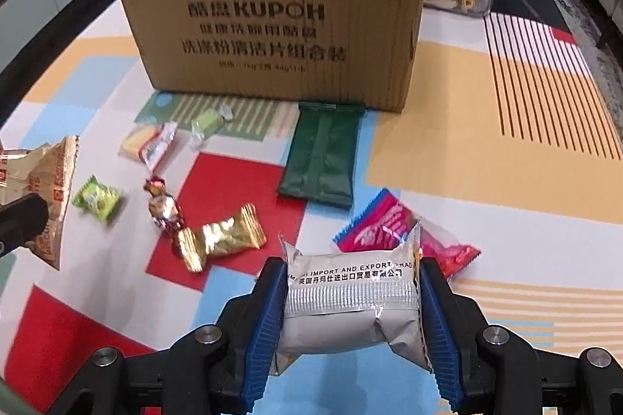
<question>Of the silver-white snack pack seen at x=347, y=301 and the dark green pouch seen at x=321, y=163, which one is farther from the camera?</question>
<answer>the dark green pouch</answer>
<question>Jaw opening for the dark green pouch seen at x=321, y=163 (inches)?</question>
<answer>2 inches</answer>
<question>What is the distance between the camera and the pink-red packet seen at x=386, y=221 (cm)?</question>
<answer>21 centimeters</answer>
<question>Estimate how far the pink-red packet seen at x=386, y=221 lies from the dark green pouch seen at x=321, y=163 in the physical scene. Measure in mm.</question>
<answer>72 millimeters</answer>
